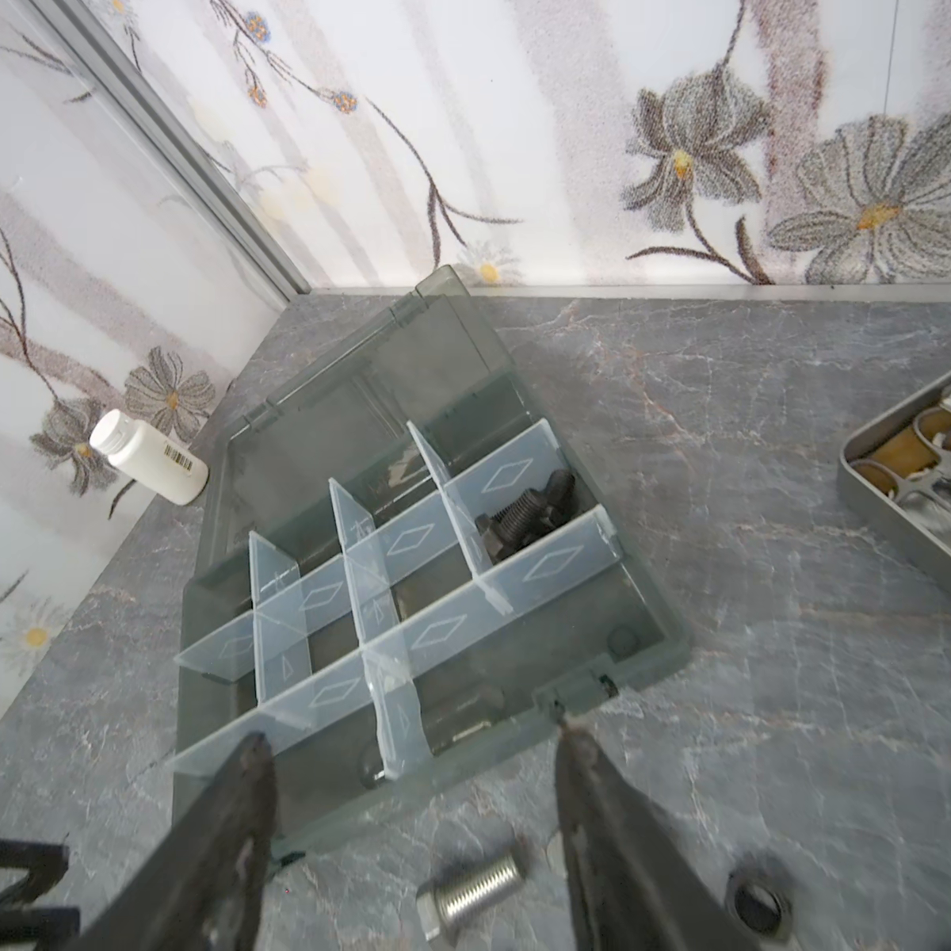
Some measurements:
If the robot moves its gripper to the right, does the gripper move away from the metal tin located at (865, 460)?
no

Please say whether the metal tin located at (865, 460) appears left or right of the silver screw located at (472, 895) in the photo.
right

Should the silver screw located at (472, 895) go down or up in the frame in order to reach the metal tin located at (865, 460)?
up

